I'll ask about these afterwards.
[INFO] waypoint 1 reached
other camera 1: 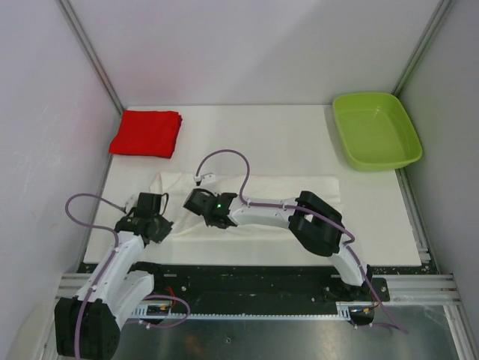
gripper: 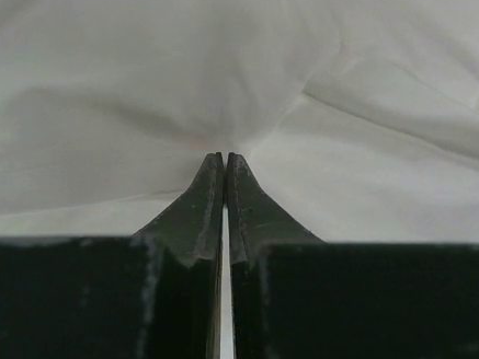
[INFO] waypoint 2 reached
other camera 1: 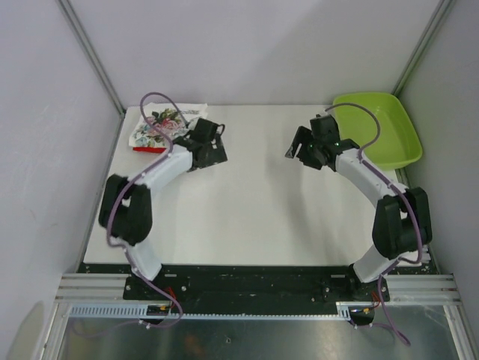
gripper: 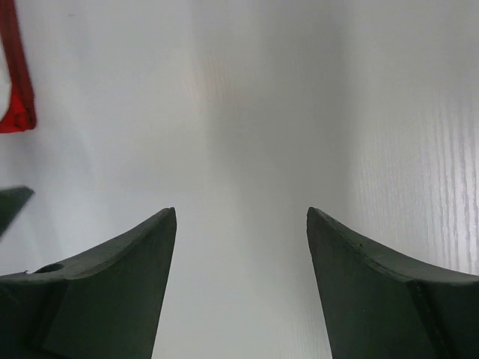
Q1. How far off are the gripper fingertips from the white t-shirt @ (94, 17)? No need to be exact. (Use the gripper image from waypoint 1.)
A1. ~7 cm

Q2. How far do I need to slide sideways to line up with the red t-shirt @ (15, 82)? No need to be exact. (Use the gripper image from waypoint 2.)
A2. 31 cm left

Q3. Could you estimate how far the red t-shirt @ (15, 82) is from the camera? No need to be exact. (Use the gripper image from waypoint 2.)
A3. ~39 cm

